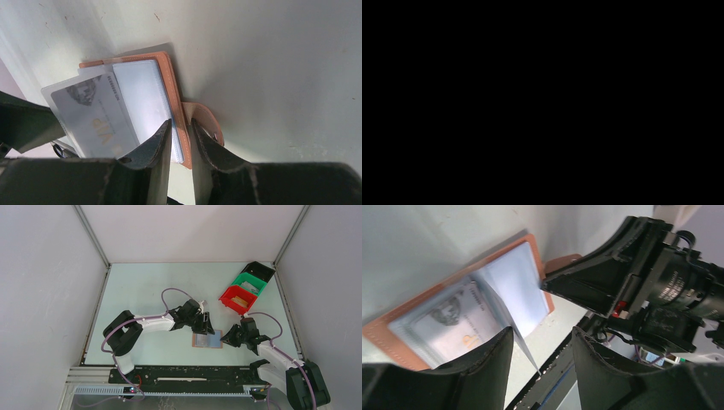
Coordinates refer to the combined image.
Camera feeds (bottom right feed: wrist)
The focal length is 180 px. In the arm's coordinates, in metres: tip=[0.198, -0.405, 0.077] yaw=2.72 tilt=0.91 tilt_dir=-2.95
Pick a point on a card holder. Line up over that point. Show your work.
Card holder: pixel (387, 329)
Going straight down, the gripper lands at: (502, 311)
Gap right in the image ≈ -0.089 m
Gap up in the image ≈ 0.012 m (measured parallel to the ground, though from here the point appears below the landing spot)
Image right, in the arm's axes = (cos(yaw), sin(yaw)) = (cos(2.72), sin(2.72)) = (-0.912, 0.409)
Image up, in the arm's axes = (-sin(yaw), cos(yaw)) = (-0.409, -0.912)
Move = gap right · image right + gap up · image up = -0.089 · (-0.912, 0.409) + 0.012 · (-0.409, -0.912) = (0.076, -0.047) m
New position = tip + move = (0.198, -0.405) + (0.076, -0.047) = (0.274, -0.452) m
Length of the move = √(0.076² + (-0.047)²) = 0.089 m
Already lined up (within 0.02 m)? 0.089 ≥ 0.02, so no
